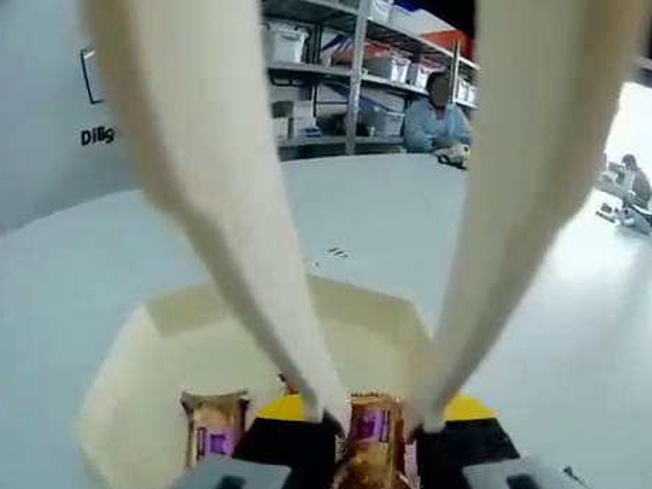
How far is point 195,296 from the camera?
0.666 ft

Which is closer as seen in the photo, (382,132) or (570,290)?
(570,290)

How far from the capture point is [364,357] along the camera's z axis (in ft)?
0.60

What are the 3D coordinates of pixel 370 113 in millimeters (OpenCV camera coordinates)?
(359, -1181, 2490)

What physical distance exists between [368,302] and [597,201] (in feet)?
3.81

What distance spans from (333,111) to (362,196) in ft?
7.75

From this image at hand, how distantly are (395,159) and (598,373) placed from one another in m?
0.94

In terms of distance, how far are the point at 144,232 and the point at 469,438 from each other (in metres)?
0.45

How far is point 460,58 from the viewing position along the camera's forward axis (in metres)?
2.77

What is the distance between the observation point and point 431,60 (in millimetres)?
2926

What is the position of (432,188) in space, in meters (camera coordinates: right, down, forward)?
(0.236, -0.129, 0.636)

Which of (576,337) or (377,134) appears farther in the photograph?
(377,134)

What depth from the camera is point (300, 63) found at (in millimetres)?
1758

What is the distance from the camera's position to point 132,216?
1.484 feet

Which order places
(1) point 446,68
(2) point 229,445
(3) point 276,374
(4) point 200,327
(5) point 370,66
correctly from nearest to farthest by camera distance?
(2) point 229,445
(3) point 276,374
(4) point 200,327
(5) point 370,66
(1) point 446,68

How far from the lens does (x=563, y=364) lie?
164mm

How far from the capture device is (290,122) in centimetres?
223.3

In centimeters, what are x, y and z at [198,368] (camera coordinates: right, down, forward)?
(-8.4, 7.6, 16.7)

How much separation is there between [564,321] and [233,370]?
11.23 inches

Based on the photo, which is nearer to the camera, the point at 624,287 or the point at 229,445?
the point at 229,445

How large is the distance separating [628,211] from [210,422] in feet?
3.36

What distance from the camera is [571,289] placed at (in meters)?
0.26

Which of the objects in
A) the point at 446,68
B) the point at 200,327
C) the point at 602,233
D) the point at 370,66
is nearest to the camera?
the point at 200,327
